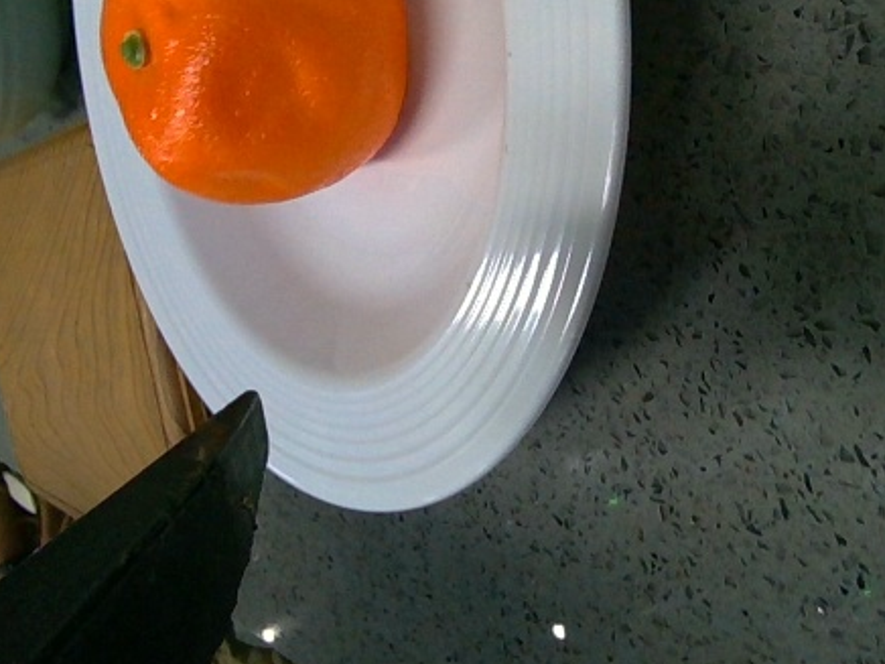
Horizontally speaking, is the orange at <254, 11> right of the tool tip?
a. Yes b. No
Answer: b.
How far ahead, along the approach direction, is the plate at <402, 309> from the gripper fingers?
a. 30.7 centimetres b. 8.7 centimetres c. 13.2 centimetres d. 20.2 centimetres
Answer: b.
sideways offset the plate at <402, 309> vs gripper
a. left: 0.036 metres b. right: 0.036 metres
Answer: a.
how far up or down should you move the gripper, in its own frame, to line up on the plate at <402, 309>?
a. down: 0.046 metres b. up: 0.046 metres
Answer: a.
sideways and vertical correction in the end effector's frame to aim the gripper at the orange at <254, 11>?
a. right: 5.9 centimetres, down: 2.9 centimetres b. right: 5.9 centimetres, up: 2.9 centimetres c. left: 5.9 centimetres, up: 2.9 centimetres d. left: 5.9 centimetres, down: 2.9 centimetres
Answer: c.
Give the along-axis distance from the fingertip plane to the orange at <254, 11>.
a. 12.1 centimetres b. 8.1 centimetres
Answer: b.
